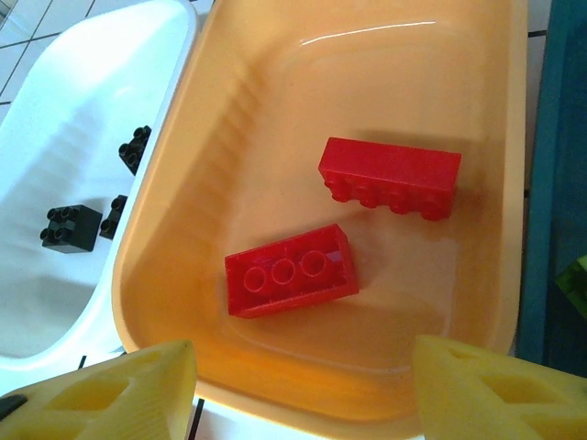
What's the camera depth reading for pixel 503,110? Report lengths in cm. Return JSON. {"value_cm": 12.9}
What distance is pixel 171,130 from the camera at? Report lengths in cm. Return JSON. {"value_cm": 19.0}
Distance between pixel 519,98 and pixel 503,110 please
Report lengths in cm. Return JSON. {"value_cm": 0.6}
